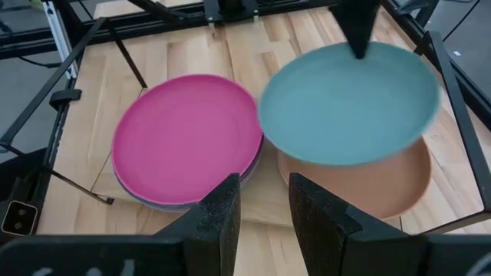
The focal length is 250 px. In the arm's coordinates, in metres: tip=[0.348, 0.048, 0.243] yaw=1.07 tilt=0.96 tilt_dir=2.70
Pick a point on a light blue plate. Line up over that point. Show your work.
Light blue plate: pixel (349, 103)
Spot straight below the gripper: (269, 264)
Offset right in the image ≈ 0.095 m
Offset up in the image ≈ 0.142 m
Image right, in the arm's axes = (cos(yaw), sin(yaw)) = (cos(1.07), sin(1.07)) = (0.480, 0.877)
Image up, in the arm's axes = (-sin(yaw), cos(yaw)) = (-0.877, 0.480)
Move = offset right × image right + offset up × image up = 0.095 × (0.480, 0.877) + 0.142 × (-0.877, 0.480) = (-0.079, 0.151) m
Goal = tip + move = (0.348, 0.048) + (-0.079, 0.151) = (0.269, 0.199) m
Length of the move = √((-0.079)² + 0.151²) = 0.170 m
Lined up already (within 0.02 m)? 0.170 ≥ 0.02, so no
